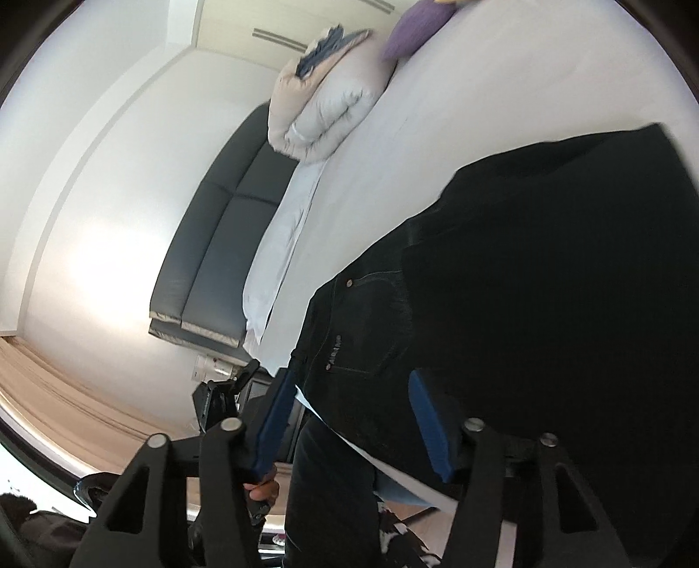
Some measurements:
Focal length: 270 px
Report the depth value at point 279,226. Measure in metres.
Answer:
1.26 m
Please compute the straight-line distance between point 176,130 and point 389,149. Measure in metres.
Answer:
1.89 m
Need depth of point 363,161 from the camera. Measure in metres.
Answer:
0.63 m
